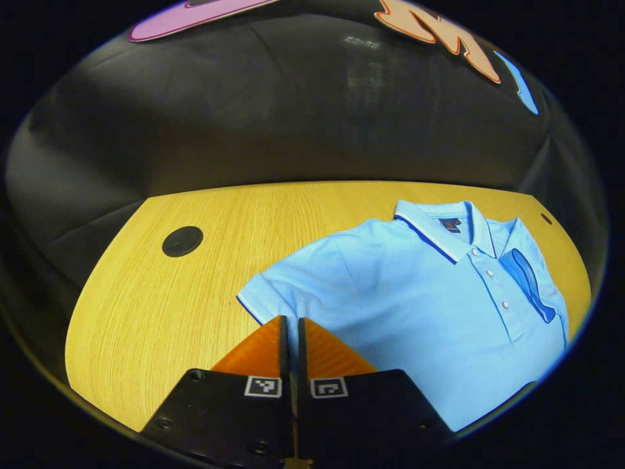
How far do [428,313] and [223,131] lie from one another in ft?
1.043

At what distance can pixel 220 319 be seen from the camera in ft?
0.416

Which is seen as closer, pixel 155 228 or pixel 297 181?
pixel 155 228

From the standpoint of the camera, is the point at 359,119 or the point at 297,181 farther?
the point at 297,181

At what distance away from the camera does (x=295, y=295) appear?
15.1 centimetres

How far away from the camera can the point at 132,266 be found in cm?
15.2

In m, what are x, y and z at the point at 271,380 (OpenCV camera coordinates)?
(-0.014, 0.063, 0.060)

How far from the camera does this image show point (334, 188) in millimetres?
280

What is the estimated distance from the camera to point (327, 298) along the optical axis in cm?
15.4

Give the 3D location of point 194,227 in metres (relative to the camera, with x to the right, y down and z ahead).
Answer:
(-0.129, -0.010, 0.204)

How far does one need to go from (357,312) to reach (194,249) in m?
0.161

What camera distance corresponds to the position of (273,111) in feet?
0.699

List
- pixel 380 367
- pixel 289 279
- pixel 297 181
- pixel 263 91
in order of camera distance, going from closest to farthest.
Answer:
pixel 380 367 < pixel 289 279 < pixel 263 91 < pixel 297 181

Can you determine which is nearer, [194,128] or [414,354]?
[414,354]

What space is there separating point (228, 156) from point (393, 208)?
232mm

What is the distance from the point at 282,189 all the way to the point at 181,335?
0.741 feet

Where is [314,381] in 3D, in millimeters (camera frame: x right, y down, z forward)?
(2, 63, 61)

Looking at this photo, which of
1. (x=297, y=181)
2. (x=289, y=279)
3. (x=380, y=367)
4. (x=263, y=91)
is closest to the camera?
(x=380, y=367)

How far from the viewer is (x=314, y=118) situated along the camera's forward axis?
0.228 m

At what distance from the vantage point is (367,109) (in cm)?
22.4

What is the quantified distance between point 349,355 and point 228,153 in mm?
282

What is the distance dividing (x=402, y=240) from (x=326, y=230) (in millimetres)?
84

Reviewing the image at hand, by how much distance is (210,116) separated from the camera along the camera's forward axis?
19.9 centimetres
